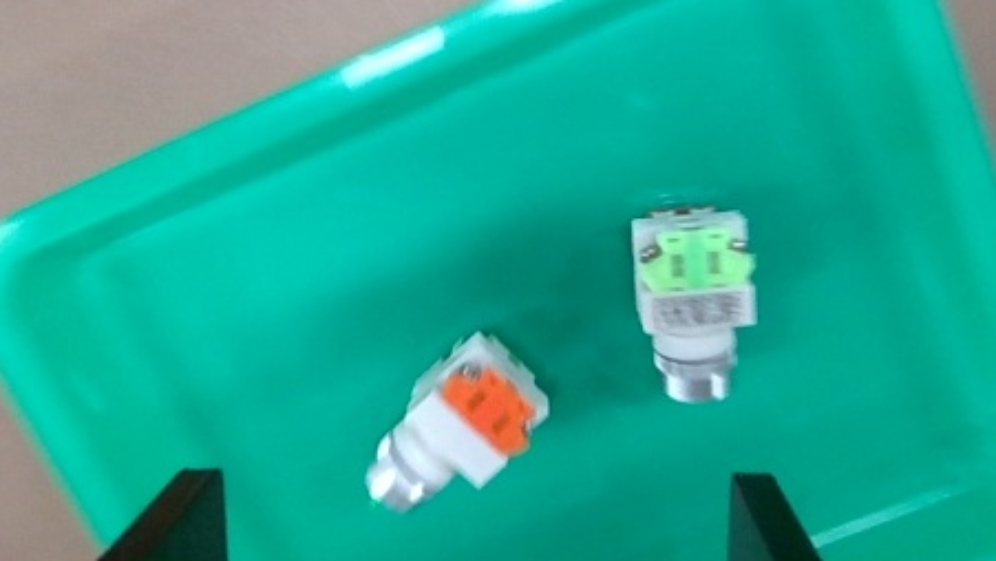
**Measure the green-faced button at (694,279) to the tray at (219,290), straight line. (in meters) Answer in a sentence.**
The distance is about 0.170 meters.

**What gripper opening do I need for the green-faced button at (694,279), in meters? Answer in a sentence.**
I'd put it at 0.039 meters.

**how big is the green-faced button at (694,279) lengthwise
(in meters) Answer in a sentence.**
I'd put the green-faced button at (694,279) at 0.065 meters.

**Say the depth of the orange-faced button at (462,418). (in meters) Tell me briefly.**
Close to 0.288 meters.

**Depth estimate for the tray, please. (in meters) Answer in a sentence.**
Its depth is about 0.310 meters.

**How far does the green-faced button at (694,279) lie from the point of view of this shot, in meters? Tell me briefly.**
Close to 0.278 meters.

